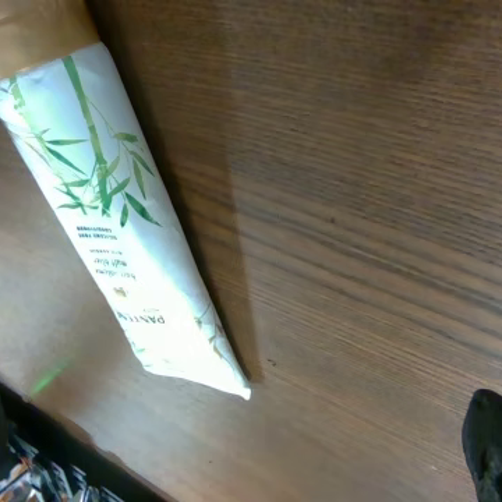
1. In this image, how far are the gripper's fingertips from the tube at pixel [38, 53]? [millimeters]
135
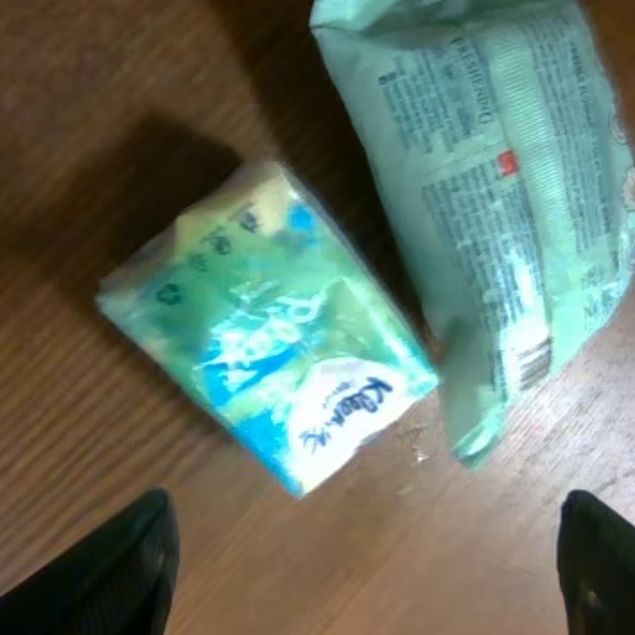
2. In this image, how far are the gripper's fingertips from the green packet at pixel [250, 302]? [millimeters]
53
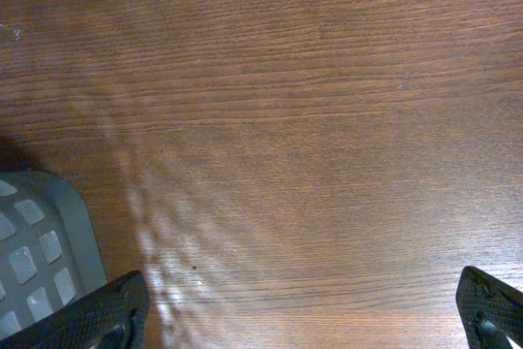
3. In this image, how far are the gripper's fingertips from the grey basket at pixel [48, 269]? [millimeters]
223
